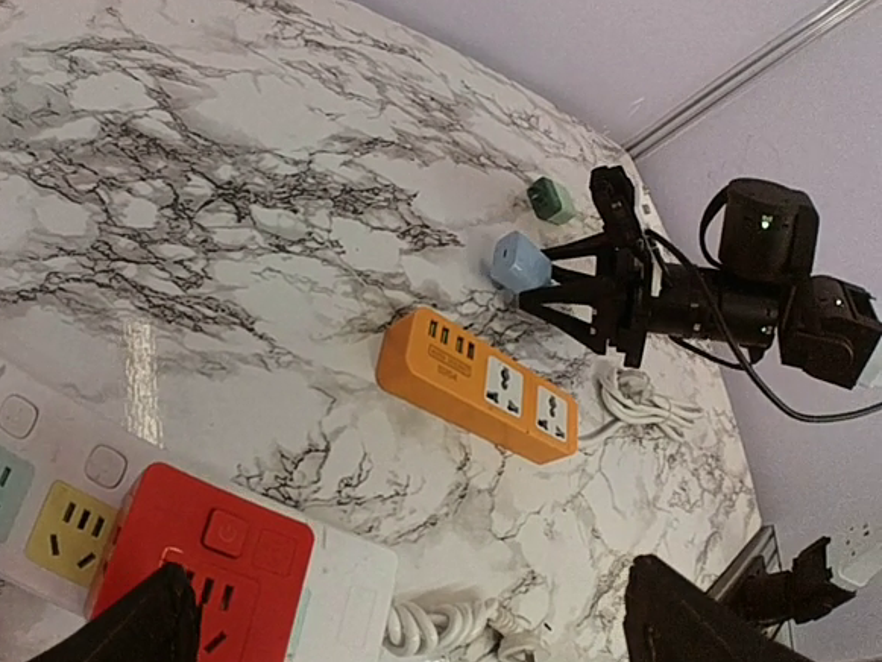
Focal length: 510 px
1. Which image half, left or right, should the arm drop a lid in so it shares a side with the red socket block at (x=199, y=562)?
Left.
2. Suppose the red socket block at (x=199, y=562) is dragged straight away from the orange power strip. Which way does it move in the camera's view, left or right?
Left.
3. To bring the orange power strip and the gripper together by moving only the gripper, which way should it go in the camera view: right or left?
Right.
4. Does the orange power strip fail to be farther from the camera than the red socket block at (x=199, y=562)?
No.
